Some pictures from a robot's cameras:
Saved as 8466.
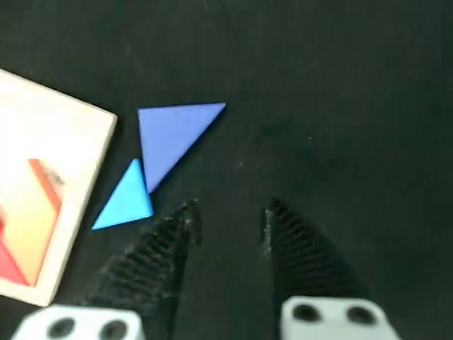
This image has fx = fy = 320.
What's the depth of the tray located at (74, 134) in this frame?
It's about 17.7 cm away.

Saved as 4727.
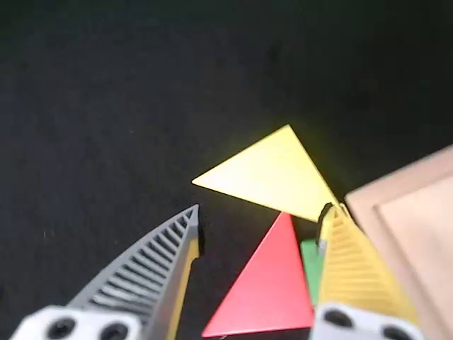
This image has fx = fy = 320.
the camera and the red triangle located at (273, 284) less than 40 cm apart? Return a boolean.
True

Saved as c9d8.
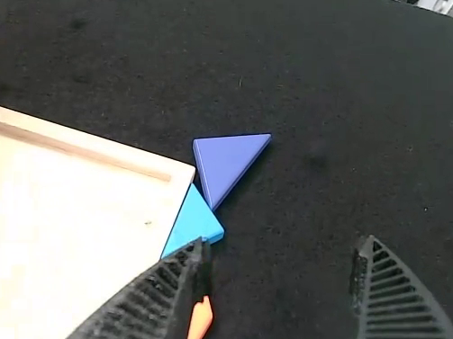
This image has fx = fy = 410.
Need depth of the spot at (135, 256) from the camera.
Approximately 18.8 cm.

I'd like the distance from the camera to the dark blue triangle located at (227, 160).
22.1 cm from the camera.

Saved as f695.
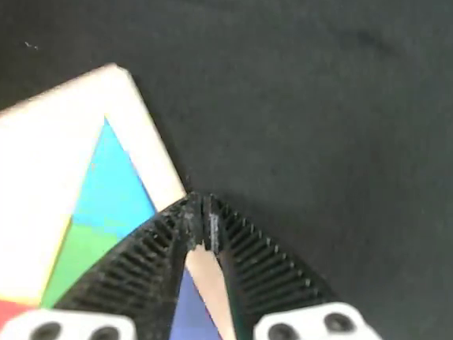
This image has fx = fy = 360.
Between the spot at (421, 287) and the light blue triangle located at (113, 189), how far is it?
About 14.6 cm, straight-line.

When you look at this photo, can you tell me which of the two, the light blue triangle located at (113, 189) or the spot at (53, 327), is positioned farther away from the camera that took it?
My answer is the light blue triangle located at (113, 189).

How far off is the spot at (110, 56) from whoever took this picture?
Maybe 11.8 cm.

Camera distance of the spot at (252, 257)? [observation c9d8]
19.8 cm, roughly.

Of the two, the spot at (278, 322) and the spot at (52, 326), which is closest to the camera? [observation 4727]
The spot at (52, 326), I think.

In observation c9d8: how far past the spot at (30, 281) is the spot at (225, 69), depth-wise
Approximately 9.8 cm.

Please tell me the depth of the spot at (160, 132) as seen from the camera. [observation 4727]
The camera is 21.0 cm from the spot at (160, 132).

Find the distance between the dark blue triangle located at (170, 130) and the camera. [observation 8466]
Somewhere near 17.8 cm.

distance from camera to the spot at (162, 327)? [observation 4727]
Close to 8.2 cm.

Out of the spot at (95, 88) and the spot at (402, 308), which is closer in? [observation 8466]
The spot at (95, 88), it seems.

